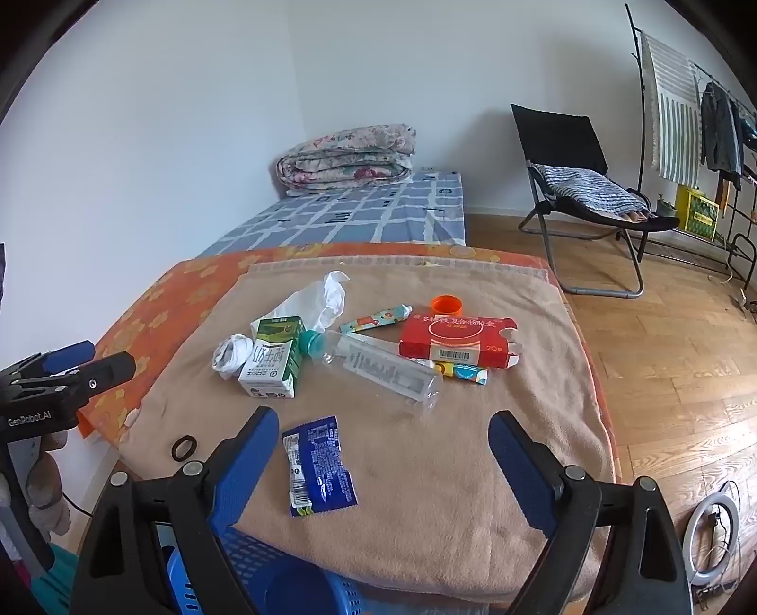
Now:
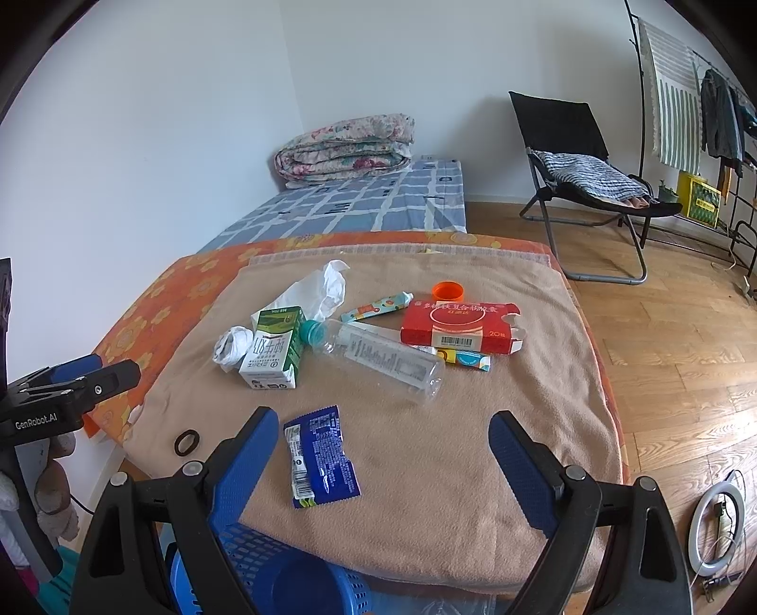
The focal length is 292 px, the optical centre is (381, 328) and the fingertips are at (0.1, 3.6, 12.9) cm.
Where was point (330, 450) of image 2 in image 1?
[328, 460]
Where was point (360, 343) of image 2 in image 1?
[359, 355]
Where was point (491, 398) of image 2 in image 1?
[487, 411]
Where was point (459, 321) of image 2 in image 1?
[457, 335]
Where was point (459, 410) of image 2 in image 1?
[455, 423]
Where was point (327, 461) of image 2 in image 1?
[325, 471]
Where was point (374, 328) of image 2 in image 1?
[373, 340]
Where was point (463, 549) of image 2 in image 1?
[458, 559]
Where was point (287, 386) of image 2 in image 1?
[286, 395]
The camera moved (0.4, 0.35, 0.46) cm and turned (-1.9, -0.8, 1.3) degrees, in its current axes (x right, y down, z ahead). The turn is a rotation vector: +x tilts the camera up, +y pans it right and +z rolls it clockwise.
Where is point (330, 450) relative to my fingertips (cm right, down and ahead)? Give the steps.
Same point in image 1: (328, 460)
Lens distortion: small
Corrected for the turn = (328, 460) rotated by (1.9, 0.8, -1.3) degrees = (336, 449)
Disparity in x = 336 - 330 = 6 px, too small to triangulate
Estimated depth ~ 26.3 cm
Right of the camera ~ -5.0 cm
Down from the camera ~ 11.8 cm
From the fingertips = (right, down, depth) - fingertips = (-5.0, 11.8, 26.3) - (0.1, 3.6, 12.9) = (-5.1, 8.2, 13.4) cm
Between the fingers? no
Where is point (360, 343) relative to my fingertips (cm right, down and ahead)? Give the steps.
Same point in image 1: (359, 355)
Lens distortion: small
Corrected for the turn = (359, 355) rotated by (1.9, 0.8, -1.3) degrees = (364, 346)
Disparity in x = 364 - 360 = 4 px, too small to triangulate
Estimated depth ~ 37.3 cm
Right of the camera = (x - centre x) * depth / focal length = (360 - 381) * 37.3 / 292 = -2.7 cm
Down from the camera = (y - centre y) * depth / focal length = (343 - 328) * 37.3 / 292 = 1.9 cm
From the fingertips = (right, down, depth) - fingertips = (-2.7, 1.9, 37.3) - (0.1, 3.6, 12.9) = (-2.8, -1.7, 24.4) cm
Between the fingers? no
